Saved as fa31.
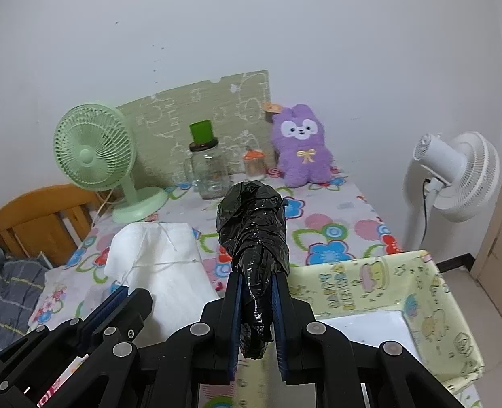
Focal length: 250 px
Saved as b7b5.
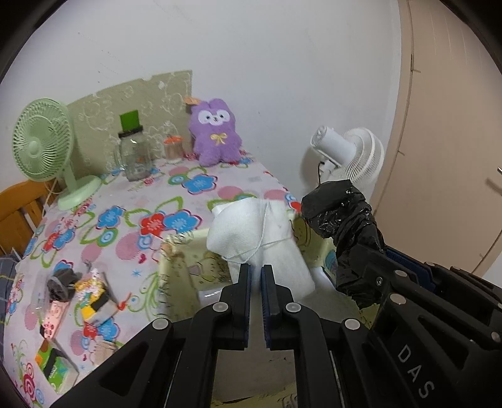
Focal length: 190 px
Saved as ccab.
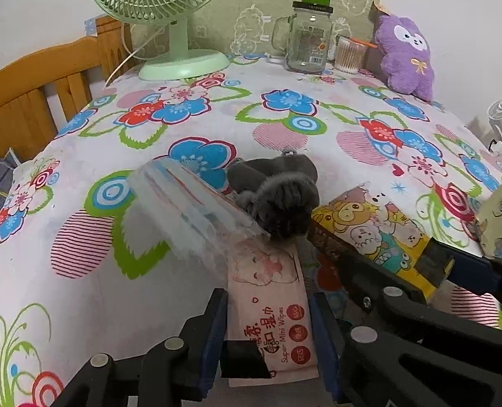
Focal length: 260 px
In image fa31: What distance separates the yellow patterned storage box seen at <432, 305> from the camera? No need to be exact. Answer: 184mm
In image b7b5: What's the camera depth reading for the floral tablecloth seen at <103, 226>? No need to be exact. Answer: 309mm
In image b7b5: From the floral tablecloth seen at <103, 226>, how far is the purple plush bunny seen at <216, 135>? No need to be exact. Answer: 363mm
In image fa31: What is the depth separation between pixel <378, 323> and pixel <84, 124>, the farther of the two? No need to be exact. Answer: 182mm
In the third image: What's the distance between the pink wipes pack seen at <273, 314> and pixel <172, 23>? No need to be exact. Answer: 479mm
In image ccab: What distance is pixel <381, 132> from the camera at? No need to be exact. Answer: 275mm
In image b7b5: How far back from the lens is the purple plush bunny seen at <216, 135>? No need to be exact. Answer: 482mm
